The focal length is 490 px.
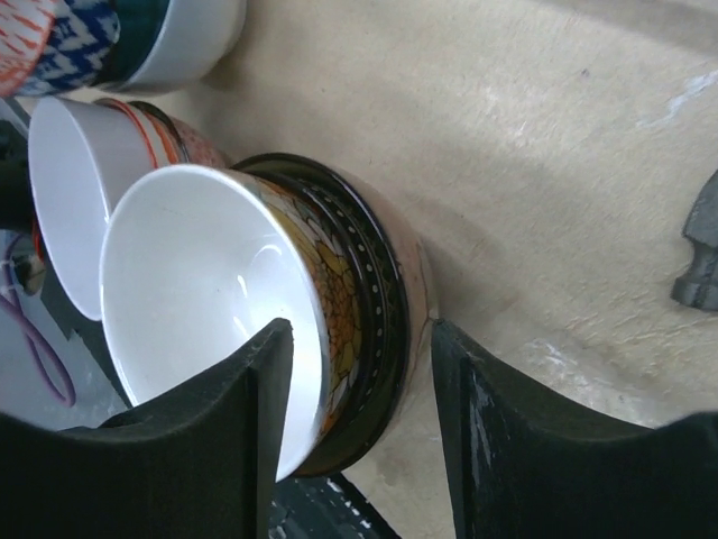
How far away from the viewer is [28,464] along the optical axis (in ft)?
0.13

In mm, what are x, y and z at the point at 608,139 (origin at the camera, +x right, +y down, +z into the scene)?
(92, -48, 178)

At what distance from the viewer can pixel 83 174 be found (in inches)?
10.58

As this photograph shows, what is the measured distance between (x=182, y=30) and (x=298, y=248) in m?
0.16

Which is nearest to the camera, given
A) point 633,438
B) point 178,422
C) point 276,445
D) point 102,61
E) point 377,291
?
point 633,438

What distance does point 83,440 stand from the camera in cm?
4.3

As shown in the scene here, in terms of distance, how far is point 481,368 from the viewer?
0.10 m

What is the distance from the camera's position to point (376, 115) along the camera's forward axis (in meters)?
0.24

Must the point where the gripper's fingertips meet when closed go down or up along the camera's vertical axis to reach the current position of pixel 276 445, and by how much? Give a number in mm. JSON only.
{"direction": "down", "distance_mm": 27}

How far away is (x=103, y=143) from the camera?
21.3cm

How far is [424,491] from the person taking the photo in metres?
0.23

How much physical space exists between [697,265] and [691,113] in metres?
0.05

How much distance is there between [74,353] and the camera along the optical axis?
43.4 cm

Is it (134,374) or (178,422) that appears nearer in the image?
(178,422)

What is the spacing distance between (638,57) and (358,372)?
0.484 feet

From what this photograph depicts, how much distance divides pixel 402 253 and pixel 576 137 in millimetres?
84

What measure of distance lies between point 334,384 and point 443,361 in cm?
3.6

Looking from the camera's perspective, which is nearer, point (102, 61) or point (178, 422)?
point (178, 422)

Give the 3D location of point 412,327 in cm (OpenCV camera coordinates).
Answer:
(1.8, 2.0, 16.4)

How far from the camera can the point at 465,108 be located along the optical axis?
210 millimetres

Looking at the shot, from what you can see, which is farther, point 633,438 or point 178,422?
point 178,422

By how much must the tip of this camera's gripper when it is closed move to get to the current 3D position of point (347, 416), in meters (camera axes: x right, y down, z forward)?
(-0.005, 0.033, 0.017)

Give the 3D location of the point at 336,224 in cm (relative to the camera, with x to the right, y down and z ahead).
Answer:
(-0.7, -1.5, 16.0)

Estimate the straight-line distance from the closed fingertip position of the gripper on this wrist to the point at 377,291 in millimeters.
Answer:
16

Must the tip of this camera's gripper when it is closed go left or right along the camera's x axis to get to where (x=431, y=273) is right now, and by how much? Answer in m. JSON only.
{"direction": "right", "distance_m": 0.032}

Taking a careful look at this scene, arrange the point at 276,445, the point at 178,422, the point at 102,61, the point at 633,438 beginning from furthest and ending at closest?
the point at 102,61, the point at 276,445, the point at 178,422, the point at 633,438

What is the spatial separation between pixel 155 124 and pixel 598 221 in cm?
20.5
